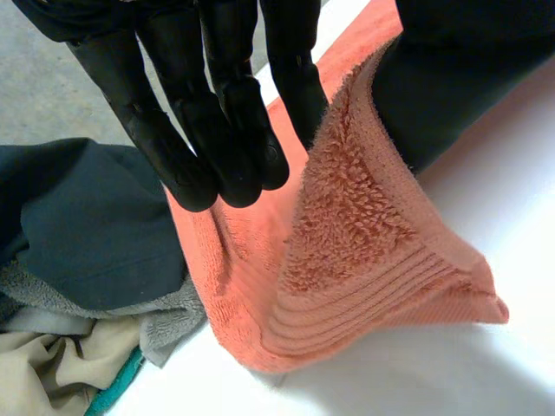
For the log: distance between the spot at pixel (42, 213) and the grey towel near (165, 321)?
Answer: approx 12.9 centimetres
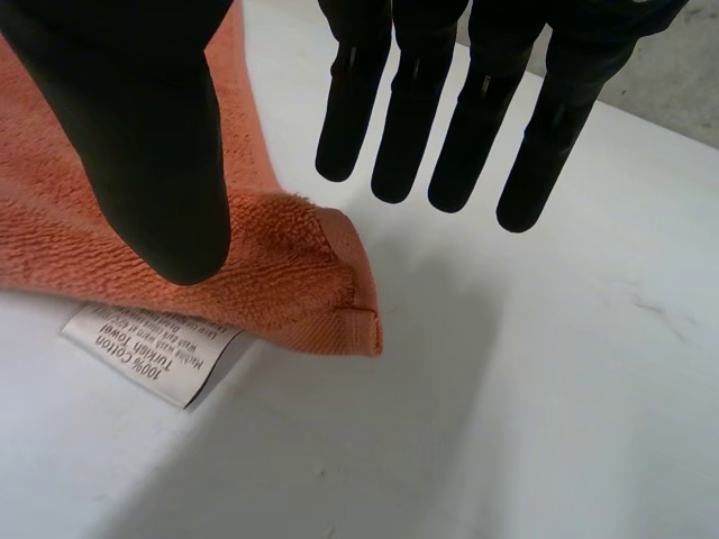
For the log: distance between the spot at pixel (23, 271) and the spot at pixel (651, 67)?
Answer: approx 59.6 centimetres
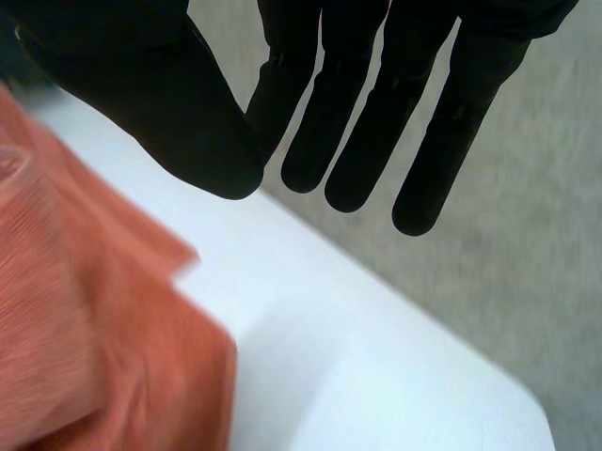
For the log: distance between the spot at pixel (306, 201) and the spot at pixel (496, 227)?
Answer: approx 34.1 centimetres
